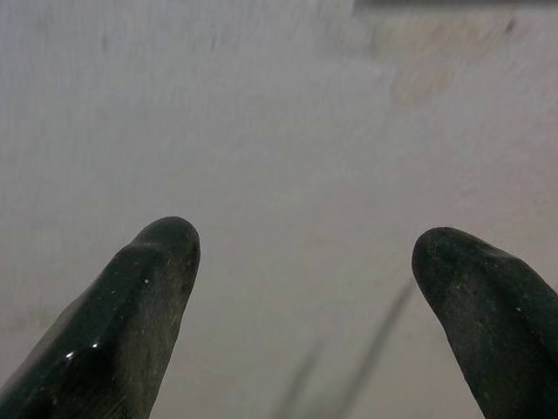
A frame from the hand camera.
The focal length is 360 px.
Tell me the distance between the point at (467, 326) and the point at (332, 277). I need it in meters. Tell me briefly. Straight-line distance, the point at (467, 326) to the point at (332, 277): 0.184 m.
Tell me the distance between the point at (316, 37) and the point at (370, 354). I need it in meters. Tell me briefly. Straight-line distance, the point at (316, 37) to the point at (370, 354): 0.285 m.
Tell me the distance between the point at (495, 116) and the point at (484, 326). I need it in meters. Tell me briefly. Straight-line distance, the point at (495, 116) to the point at (484, 326): 0.186 m.
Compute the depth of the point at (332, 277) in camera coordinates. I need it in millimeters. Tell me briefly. The point at (332, 277) sits 260 mm from the camera.
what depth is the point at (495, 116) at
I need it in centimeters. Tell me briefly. The estimated depth of the point at (495, 116) from the camera is 21.4 cm.
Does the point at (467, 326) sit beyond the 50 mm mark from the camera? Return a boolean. true
